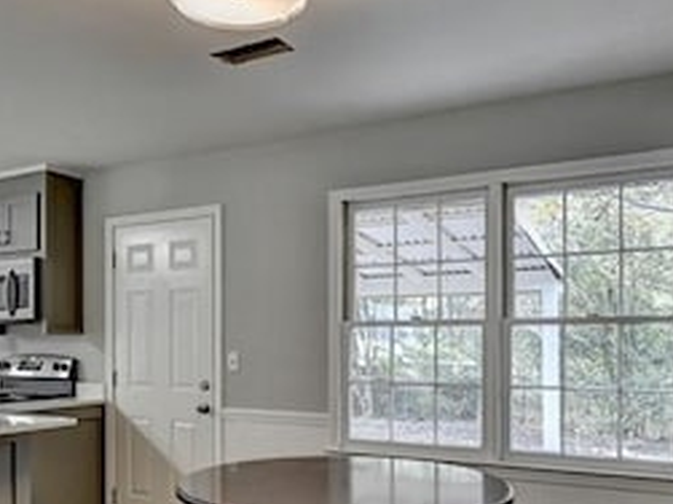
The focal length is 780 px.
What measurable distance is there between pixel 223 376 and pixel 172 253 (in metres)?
0.84

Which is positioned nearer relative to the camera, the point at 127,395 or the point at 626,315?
the point at 626,315

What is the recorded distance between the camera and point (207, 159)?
4.68 metres

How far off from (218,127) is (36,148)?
1.15m

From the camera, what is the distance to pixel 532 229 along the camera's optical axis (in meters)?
3.72

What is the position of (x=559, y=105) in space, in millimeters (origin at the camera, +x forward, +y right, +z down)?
(3732, 984, -633)

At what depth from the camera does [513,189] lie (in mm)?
3774

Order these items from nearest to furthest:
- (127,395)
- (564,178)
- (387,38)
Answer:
(387,38), (564,178), (127,395)

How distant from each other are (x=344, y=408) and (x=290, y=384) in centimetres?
38

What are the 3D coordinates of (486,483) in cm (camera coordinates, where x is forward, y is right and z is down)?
(205, 39, 62)

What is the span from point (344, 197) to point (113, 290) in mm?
1737

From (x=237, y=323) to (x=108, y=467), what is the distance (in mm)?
1353

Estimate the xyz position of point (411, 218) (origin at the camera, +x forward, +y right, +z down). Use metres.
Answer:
(4.02, 0.36, -0.15)

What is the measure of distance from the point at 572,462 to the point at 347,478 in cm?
174

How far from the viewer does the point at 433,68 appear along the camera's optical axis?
3396 mm

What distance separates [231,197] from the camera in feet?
15.0

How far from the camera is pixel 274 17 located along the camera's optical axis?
2.10 meters

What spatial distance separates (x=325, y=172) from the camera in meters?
4.29

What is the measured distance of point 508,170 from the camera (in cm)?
377

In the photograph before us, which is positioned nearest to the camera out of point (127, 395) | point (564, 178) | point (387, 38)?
point (387, 38)

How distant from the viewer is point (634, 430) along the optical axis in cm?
341
